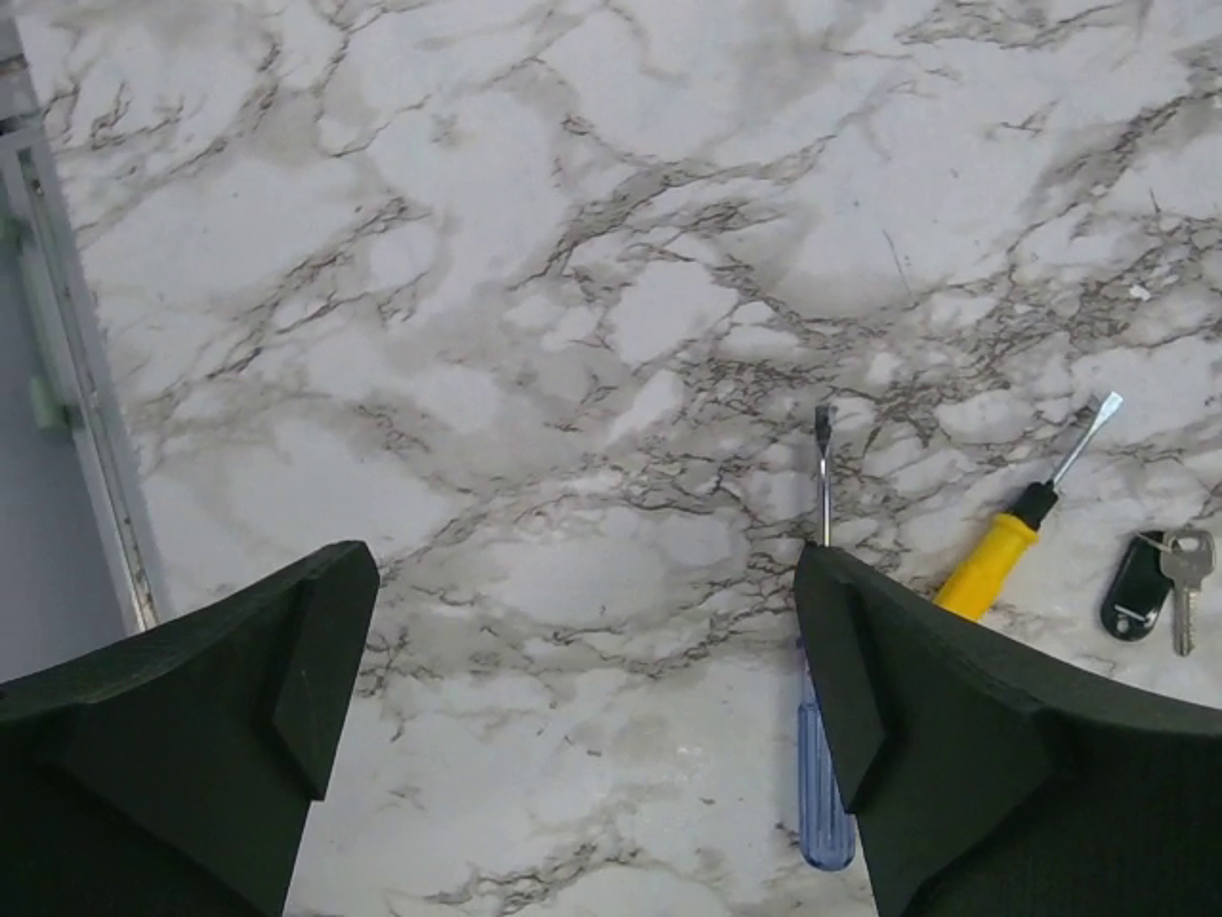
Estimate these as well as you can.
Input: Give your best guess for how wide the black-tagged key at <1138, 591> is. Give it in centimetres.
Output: About 2.3 cm.
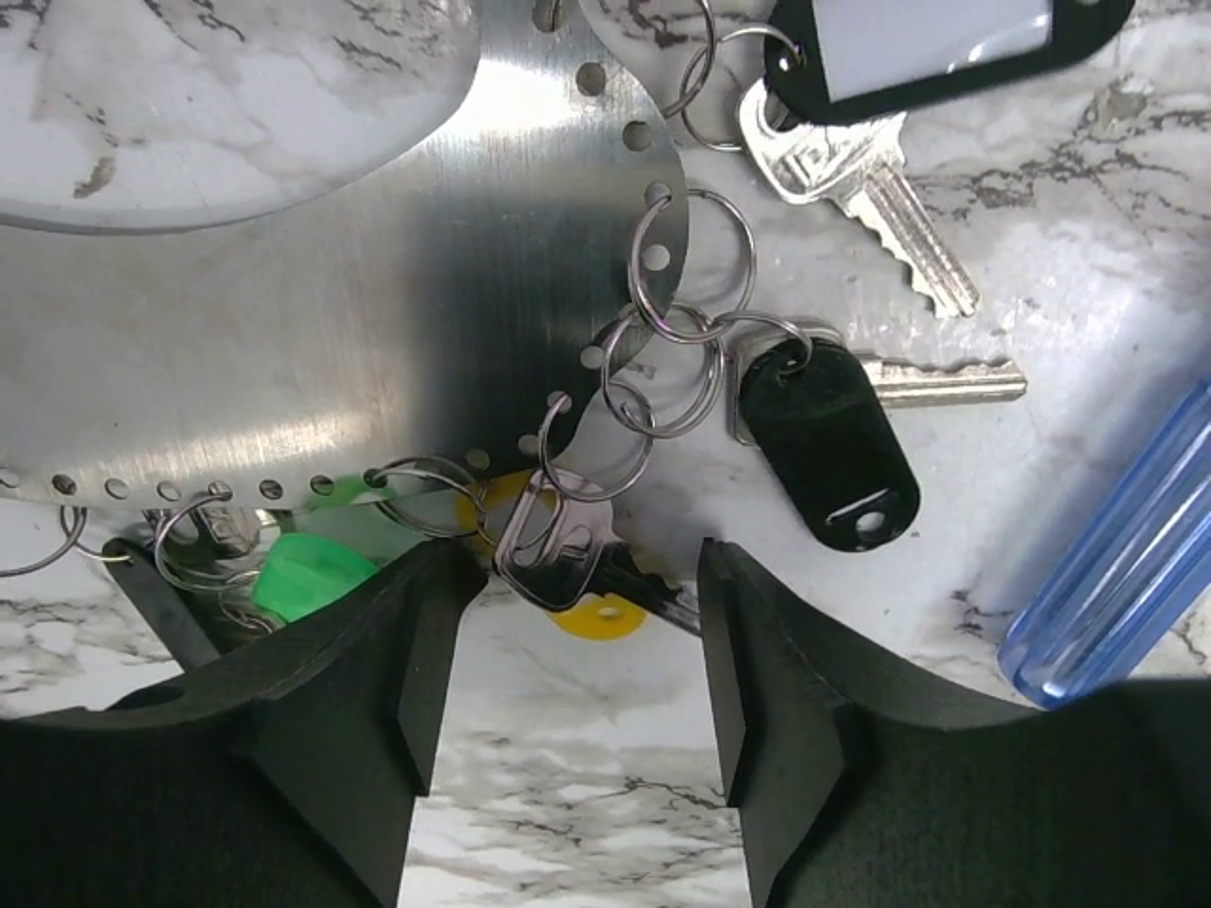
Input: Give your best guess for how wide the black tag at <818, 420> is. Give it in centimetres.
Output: About 2.2 cm.
